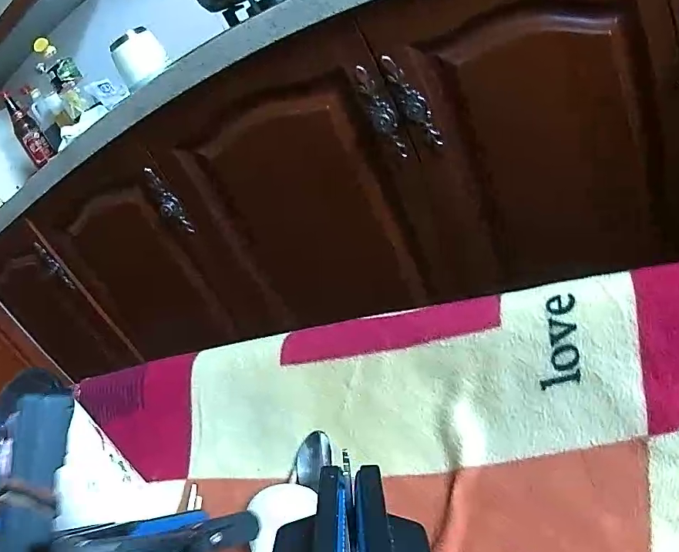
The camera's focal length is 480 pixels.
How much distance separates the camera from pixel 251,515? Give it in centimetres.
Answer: 25.4 centimetres
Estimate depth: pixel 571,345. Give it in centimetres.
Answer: 25.4 centimetres
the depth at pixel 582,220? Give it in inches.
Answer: 25.5 inches
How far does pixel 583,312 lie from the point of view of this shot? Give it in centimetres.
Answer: 25.5 centimetres
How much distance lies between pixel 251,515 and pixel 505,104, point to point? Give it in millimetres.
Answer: 566 millimetres
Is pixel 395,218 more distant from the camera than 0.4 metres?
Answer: yes
